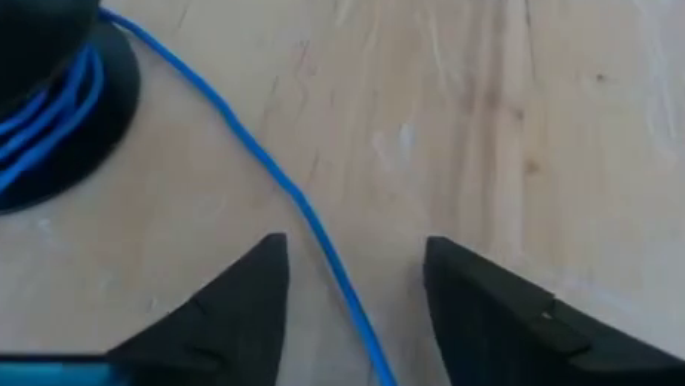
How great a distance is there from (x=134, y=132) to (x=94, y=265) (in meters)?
0.033

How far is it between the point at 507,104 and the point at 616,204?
0.036 m

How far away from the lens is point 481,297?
3.03 inches

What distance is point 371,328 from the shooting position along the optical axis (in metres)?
0.101

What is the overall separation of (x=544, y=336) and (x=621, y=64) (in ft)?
0.360

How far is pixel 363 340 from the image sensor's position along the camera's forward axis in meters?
0.100

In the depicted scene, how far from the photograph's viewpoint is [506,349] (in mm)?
70

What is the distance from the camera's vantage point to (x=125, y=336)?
0.311ft

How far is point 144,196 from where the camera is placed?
0.351ft

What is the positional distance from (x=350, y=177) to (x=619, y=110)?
7.8 centimetres

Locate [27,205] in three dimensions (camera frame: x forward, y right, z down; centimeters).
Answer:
(10.2, -7.0, 0.3)

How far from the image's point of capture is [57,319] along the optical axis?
9.4 centimetres

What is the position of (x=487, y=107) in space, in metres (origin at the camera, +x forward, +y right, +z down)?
(0.130, 0.038, -0.023)

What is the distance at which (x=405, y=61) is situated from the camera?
133 mm

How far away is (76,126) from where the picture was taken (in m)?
0.111

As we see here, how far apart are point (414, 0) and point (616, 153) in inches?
2.74

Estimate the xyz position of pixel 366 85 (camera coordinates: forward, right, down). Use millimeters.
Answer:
(128, 6, -29)

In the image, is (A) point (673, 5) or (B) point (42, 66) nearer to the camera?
(B) point (42, 66)

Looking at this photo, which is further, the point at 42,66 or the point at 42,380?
the point at 42,66

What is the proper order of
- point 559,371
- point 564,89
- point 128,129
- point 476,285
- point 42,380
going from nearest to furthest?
point 42,380
point 559,371
point 476,285
point 128,129
point 564,89

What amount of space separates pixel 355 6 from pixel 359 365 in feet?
0.321

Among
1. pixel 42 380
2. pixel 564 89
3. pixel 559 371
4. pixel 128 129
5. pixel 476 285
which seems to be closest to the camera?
pixel 42 380

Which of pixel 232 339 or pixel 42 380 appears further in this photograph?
pixel 232 339
